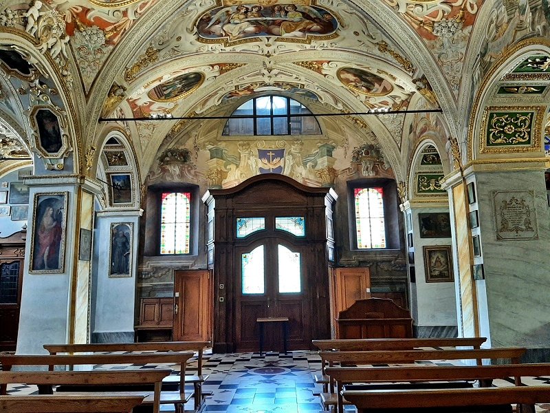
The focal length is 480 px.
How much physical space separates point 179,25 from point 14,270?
9601 mm

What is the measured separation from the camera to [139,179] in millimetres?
14469

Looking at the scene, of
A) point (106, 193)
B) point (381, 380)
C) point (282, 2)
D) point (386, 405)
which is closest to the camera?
point (386, 405)

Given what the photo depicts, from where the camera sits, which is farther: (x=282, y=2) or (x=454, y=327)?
(x=454, y=327)

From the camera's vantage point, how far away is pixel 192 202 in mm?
15242

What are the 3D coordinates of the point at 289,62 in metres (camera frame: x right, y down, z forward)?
(0.39, -3.81, 12.72)

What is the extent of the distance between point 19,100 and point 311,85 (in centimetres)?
774

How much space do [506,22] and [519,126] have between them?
216cm

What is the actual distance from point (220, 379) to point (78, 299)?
3332 mm

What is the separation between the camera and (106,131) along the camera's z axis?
440 inches

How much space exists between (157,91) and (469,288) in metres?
8.97

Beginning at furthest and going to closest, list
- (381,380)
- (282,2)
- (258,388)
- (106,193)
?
1. (106,193)
2. (282,2)
3. (258,388)
4. (381,380)

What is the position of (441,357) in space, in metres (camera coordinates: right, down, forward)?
(1.83, 1.66, 5.26)

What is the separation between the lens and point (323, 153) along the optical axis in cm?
1517

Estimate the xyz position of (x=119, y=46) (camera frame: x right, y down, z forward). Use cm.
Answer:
(-313, -322, 964)

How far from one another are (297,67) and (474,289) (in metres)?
7.23

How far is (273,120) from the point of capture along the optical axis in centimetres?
1559

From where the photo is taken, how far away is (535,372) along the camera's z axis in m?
4.22

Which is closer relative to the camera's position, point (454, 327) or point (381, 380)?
point (381, 380)

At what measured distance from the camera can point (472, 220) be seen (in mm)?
9594

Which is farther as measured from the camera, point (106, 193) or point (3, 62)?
point (106, 193)

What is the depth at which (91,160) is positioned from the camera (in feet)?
33.2

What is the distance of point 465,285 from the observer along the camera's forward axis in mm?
9711
